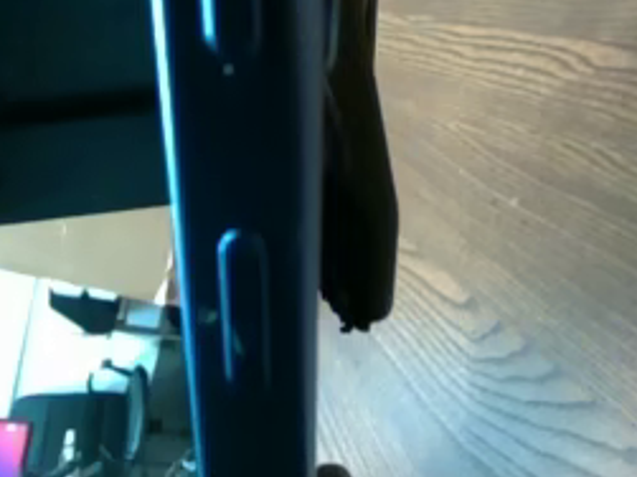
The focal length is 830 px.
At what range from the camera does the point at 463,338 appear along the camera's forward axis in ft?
1.62

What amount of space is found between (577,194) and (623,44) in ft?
0.25

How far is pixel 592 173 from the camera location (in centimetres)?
40.8

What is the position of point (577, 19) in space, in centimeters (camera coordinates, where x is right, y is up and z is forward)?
(13.9, 11.8, 44.3)

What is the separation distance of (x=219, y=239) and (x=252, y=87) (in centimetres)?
1.1

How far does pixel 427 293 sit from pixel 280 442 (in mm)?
492

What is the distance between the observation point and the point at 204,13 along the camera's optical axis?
0.05m

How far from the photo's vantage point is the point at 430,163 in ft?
1.89

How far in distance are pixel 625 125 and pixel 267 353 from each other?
1.213 feet

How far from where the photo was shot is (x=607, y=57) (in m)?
0.41

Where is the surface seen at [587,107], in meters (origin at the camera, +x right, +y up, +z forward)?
(0.136, 0.067, 0.420)

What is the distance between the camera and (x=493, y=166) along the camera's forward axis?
495 millimetres

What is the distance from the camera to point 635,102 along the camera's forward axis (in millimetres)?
387

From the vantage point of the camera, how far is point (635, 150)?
382mm

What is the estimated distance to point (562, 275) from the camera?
0.42 m

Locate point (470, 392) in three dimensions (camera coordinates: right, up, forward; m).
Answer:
(0.086, -0.087, 0.476)
